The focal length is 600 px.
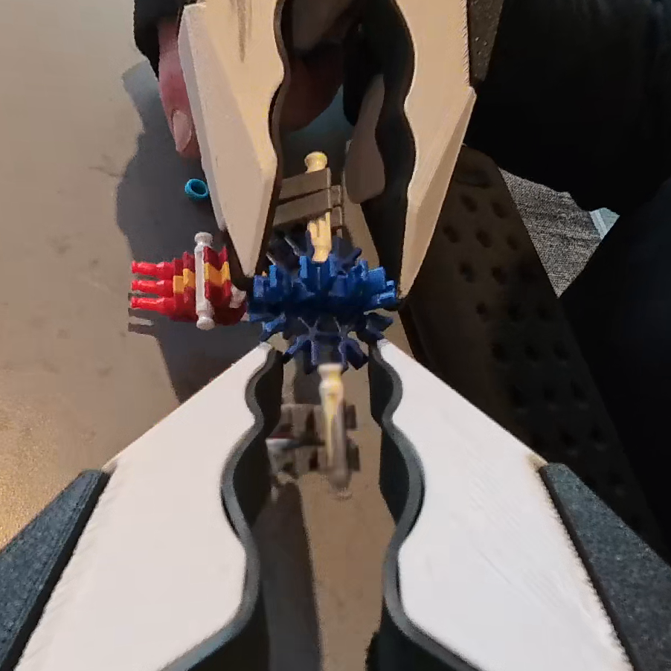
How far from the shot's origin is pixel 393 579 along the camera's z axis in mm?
73

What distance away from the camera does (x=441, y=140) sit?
0.169 metres

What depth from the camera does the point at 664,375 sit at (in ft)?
0.960

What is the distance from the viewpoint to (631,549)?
0.076 m

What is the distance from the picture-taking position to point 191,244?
24.4 centimetres

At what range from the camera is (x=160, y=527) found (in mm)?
81
